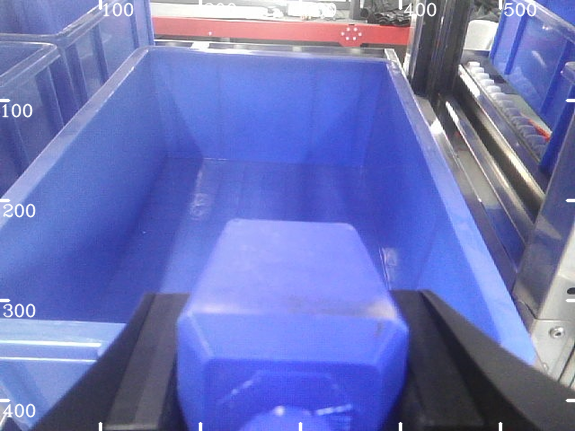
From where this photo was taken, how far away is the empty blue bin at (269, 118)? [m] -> 0.658
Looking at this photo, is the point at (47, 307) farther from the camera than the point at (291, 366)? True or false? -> True
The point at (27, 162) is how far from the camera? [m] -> 0.558
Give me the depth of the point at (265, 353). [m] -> 0.067
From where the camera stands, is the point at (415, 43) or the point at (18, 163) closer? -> point at (18, 163)
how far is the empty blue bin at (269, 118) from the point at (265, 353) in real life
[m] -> 0.609
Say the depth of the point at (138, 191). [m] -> 0.567
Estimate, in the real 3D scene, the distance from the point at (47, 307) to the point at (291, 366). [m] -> 0.364
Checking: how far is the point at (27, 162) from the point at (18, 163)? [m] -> 0.013
